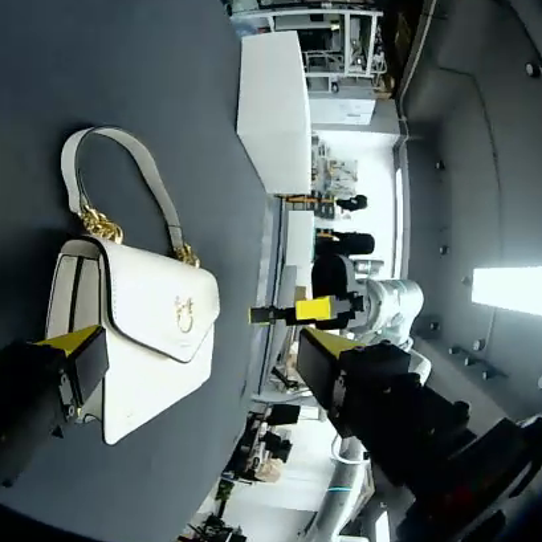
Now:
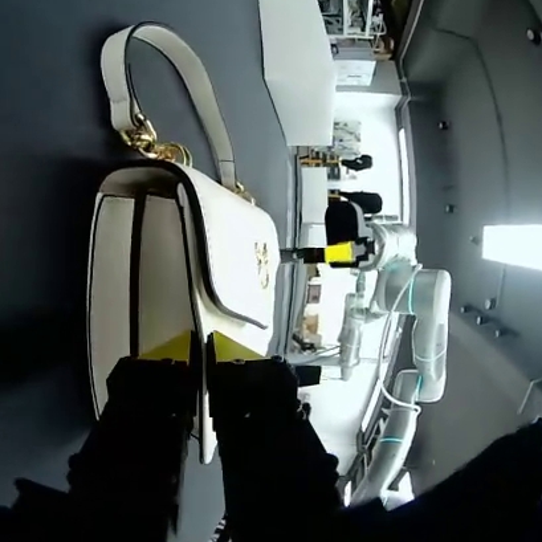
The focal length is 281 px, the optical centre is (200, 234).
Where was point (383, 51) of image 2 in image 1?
[383, 89]
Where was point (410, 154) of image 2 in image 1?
[405, 194]
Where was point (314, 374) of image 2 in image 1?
[292, 413]
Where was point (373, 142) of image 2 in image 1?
[369, 182]
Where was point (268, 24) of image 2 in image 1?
[250, 73]
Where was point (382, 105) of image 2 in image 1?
[380, 144]
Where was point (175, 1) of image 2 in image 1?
[120, 79]
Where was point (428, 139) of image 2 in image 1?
[424, 179]
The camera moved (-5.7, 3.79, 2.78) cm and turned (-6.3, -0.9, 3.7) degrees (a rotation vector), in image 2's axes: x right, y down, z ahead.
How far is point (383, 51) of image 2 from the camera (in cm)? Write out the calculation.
Same point in image 1: (383, 89)
Lens distortion: too large to triangulate
Estimated depth ≈ 297.3 cm
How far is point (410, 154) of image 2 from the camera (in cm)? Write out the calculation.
Same point in image 1: (405, 194)
Lens distortion: too large to triangulate
Estimated depth ≈ 401.0 cm
